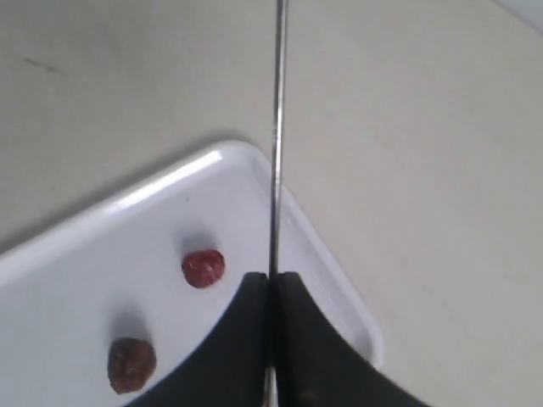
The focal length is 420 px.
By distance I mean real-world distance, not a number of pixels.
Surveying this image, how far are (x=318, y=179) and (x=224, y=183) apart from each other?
6.7 cm

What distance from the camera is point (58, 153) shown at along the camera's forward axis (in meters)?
0.34

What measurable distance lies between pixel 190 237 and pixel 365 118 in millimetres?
154

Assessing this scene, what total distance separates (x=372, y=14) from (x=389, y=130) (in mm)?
117

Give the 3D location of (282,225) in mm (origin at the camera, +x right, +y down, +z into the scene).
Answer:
(8, 26, 280)

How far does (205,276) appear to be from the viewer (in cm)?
25.7

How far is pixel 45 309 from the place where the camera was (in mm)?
276

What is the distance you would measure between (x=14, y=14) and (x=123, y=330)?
1.151ft

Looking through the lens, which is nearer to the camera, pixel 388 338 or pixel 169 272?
pixel 388 338

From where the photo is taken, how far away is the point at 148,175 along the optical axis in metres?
0.31

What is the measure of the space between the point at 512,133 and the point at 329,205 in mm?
135

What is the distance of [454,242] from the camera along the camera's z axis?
26.3 centimetres

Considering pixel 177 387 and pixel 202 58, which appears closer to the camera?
pixel 177 387

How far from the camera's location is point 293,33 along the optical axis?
0.36 metres

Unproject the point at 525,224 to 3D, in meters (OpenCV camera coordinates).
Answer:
(0.158, 0.023, 0.262)

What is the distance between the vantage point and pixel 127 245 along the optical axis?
11.37 inches

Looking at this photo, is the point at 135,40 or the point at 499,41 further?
the point at 135,40

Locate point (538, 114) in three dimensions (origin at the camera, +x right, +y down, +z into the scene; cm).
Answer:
(18.6, -5.0, 29.3)

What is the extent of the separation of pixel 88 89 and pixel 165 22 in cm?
9.3

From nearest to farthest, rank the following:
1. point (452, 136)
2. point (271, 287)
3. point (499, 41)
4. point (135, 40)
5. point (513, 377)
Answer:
point (271, 287) → point (513, 377) → point (452, 136) → point (499, 41) → point (135, 40)

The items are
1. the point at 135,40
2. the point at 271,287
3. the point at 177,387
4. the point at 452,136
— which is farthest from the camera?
the point at 135,40

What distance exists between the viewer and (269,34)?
1.190 ft

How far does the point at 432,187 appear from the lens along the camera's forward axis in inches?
11.03
